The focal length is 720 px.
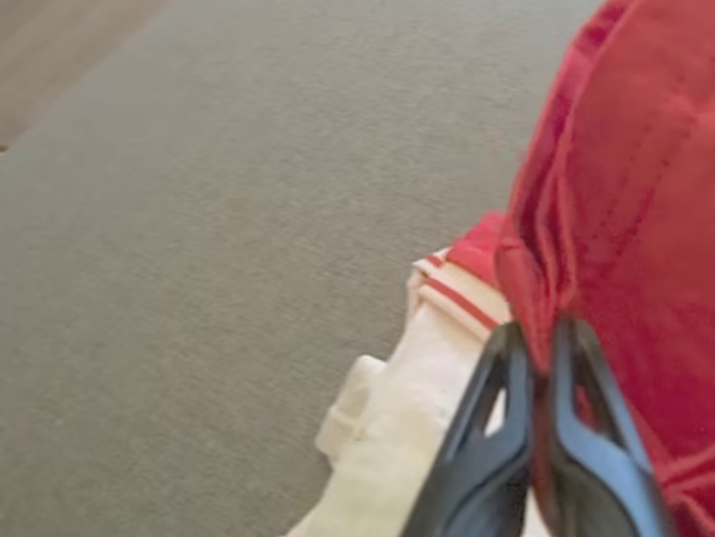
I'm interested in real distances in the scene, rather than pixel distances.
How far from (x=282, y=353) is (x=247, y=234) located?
0.271 feet

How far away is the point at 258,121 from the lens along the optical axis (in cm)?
44.0

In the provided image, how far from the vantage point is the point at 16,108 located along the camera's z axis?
1.587m

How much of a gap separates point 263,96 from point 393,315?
0.208 meters

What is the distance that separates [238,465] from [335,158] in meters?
0.163

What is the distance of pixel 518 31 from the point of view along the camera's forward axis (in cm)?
37.6

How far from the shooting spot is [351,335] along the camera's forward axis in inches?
12.11

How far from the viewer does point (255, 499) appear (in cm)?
28.3

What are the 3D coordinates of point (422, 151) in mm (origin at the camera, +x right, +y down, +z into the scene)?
(32, -57, 351)

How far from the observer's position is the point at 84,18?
1750mm

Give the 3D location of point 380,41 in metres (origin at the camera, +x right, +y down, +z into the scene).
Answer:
(0.014, -0.134, 0.430)

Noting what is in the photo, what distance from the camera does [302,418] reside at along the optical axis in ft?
0.976

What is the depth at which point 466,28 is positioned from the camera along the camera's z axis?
400 millimetres

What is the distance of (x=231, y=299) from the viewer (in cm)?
36.1

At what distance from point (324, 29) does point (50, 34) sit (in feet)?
4.864

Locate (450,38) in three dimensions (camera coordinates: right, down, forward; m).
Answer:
(0.051, -0.128, 0.399)
